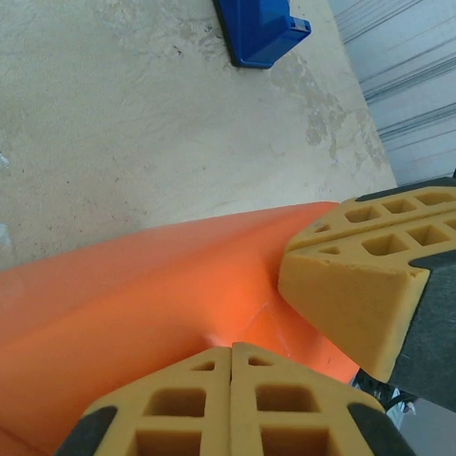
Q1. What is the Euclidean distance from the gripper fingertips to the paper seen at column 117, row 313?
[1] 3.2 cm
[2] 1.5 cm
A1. 1

